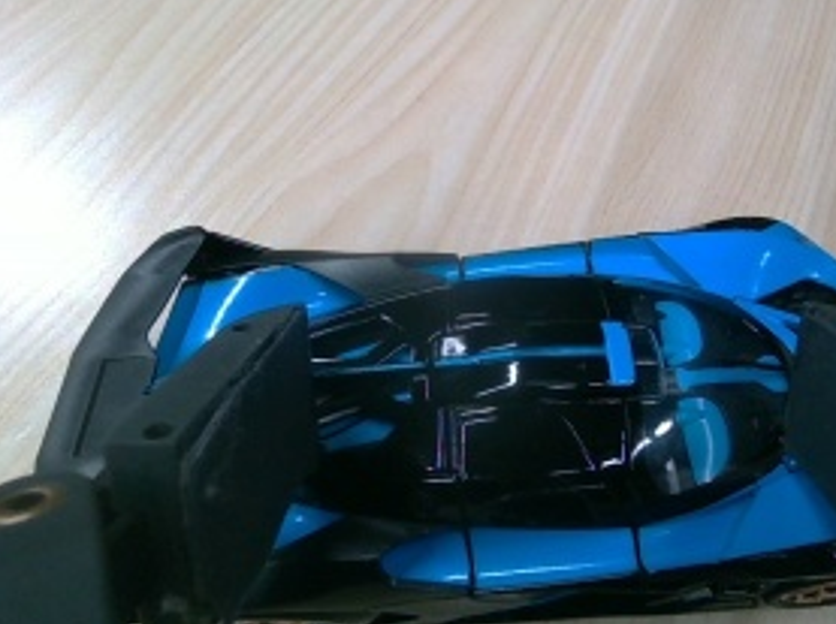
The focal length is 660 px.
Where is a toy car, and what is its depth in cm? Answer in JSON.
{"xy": [556, 477], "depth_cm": 8.8}
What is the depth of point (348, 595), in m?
0.084
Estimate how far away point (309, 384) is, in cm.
9.0
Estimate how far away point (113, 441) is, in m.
0.061
